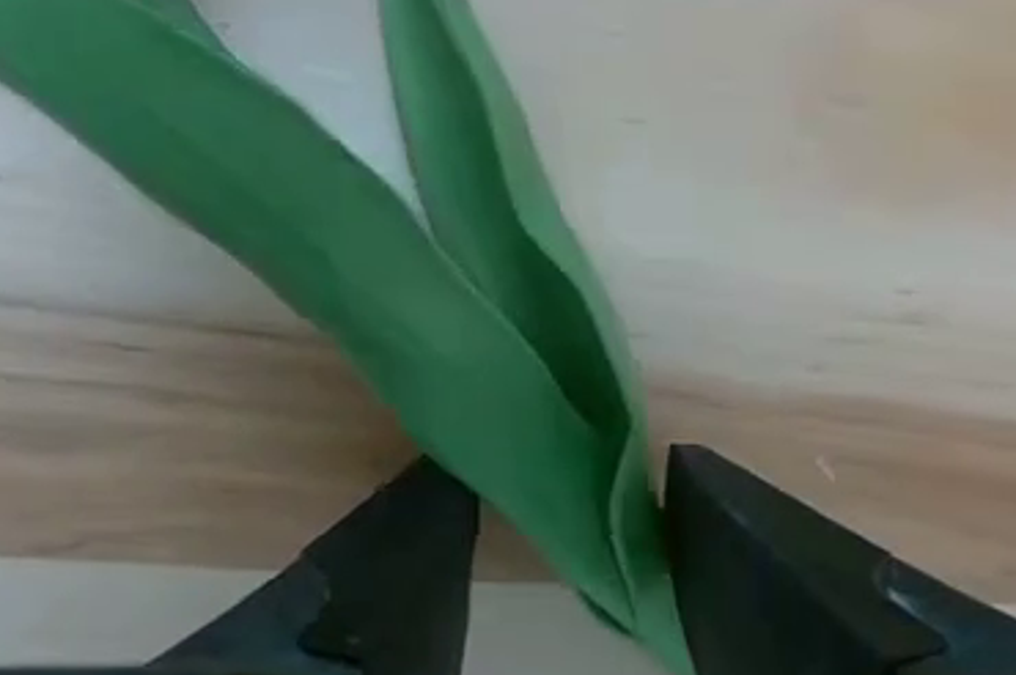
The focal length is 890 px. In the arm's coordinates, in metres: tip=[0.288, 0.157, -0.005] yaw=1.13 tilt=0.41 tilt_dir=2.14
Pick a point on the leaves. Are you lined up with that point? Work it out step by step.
Leaves: pixel (616, 519)
Going straight down, the gripper lands at: (563, 490)
Error right in the image ≈ 0.006 m
Error up in the image ≈ -0.003 m
Image right, in the arm's axes = (cos(yaw), sin(yaw)) = (cos(1.13), sin(1.13)) = (0.427, 0.904)
Image up, in the arm's axes = (-sin(yaw), cos(yaw)) = (-0.904, 0.427)
Move = error right × image right + error up × image up = 0.006 × (0.427, 0.904) + (-0.003) × (-0.904, 0.427) = (0.005, 0.004) m
New position = tip + move = (0.288, 0.157) + (0.005, 0.004) = (0.293, 0.161) m
Distance to move = √(0.005² + 0.004²) = 0.006 m
Lined up (within 0.02 m)? 0.006 < 0.02, so yes
